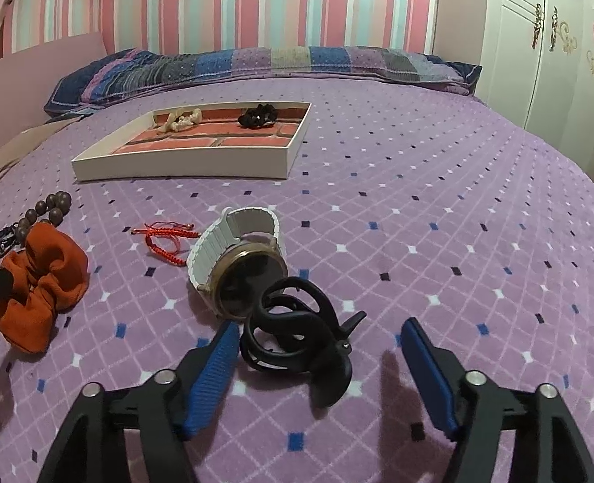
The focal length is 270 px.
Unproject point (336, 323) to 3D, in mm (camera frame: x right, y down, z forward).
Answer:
(16, 33, 108)

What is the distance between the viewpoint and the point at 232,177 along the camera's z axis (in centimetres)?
27.6

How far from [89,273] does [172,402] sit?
0.164m

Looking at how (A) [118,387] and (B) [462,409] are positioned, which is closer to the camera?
(B) [462,409]

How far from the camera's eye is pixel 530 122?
1003 mm

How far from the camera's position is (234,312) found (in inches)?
5.42

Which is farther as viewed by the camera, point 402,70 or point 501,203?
point 402,70

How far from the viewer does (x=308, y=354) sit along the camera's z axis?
10.3 centimetres

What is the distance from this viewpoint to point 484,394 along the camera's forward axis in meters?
0.055

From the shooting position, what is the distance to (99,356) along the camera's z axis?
117 mm

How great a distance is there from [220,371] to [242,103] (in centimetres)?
47.1

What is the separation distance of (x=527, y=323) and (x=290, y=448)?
15.7 cm

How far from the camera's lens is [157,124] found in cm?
48.0

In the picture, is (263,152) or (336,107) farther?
(336,107)

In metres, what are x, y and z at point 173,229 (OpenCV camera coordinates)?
(-0.089, -0.009, 0.183)

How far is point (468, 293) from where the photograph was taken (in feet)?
0.492

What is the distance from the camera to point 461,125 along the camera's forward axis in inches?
19.69

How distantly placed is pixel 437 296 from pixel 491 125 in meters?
0.699

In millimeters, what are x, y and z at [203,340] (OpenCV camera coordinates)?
(-51, 52, 134)

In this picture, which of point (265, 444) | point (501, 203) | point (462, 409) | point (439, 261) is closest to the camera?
point (462, 409)

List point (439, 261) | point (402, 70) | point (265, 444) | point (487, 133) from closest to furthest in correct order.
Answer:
point (265, 444)
point (439, 261)
point (487, 133)
point (402, 70)

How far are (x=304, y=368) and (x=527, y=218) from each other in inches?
11.08

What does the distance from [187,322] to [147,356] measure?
0.031 metres
